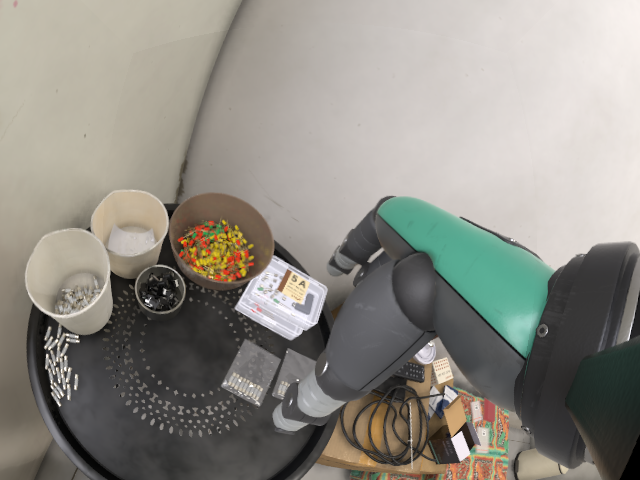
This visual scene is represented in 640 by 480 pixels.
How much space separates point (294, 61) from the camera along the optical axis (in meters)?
0.391

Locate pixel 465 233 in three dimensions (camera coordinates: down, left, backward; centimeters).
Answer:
(-0.2, -5.1, -8.7)

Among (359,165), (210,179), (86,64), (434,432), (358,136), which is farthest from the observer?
(434,432)

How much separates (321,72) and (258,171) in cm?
24.5

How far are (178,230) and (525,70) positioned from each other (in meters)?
0.595

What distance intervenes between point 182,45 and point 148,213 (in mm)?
258

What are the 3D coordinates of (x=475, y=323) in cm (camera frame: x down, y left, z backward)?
(2.3, -4.3, -6.6)

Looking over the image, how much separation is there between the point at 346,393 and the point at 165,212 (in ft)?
1.080

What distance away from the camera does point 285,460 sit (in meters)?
0.289

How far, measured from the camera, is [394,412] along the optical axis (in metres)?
0.524

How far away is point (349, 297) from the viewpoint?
0.111 metres

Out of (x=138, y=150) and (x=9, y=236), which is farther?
(x=138, y=150)

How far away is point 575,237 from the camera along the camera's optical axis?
426mm

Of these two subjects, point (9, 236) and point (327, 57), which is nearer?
point (9, 236)

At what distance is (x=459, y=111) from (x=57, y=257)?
24.11 inches

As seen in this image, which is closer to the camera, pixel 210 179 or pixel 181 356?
pixel 181 356

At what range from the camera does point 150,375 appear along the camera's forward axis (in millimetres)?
273

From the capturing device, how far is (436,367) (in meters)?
0.728

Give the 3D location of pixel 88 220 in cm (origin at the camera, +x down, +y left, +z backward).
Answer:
(-3.1, 37.2, -33.4)

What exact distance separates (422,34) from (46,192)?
21.76 inches

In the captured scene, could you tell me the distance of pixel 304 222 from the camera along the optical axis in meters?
0.613

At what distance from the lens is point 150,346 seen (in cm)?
29.4

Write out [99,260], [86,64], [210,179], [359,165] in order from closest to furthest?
[86,64]
[99,260]
[359,165]
[210,179]
